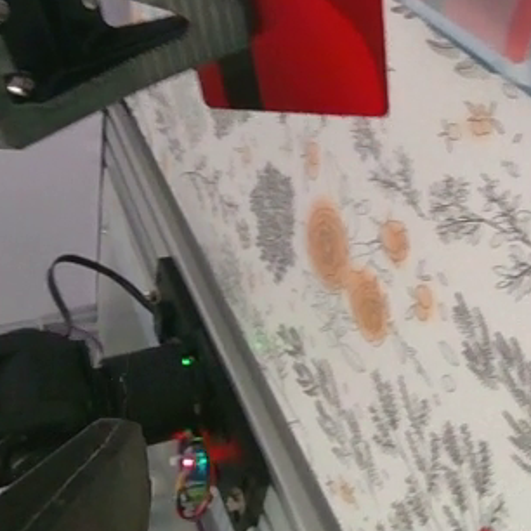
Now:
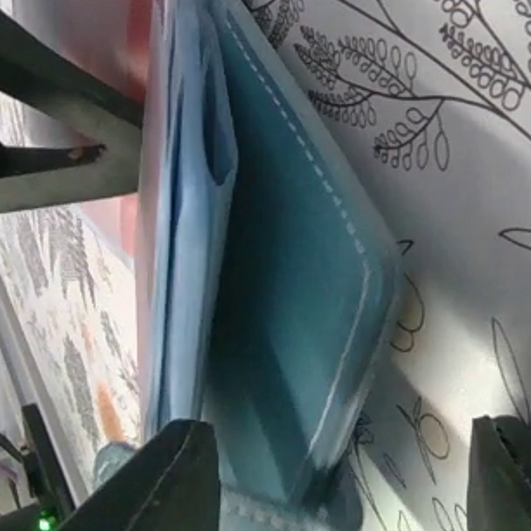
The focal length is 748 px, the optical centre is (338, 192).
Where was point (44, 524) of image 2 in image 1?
[185, 361]
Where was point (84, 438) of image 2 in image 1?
[261, 270]
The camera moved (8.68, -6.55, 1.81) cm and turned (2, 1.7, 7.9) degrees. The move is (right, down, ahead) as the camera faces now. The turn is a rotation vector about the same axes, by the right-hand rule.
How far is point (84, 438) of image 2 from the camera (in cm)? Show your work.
Same point in image 1: (261, 270)
Lens distortion: small
Without the rotation = (261, 270) rotated by (-2, -1.7, -7.9) degrees = (252, 308)
Parallax in x = 252 - 84 = 168 px
Pixels from centre = 252 - 338 = -86 px
Depth = (focal length × move right - pixels from centre × move ahead) / parallax = (748 × 8.68 - (-86) × 1.81) / 168 = (6492.64 - (-155.66)) / 168 = 6648.3 / 168 = 39.6 cm
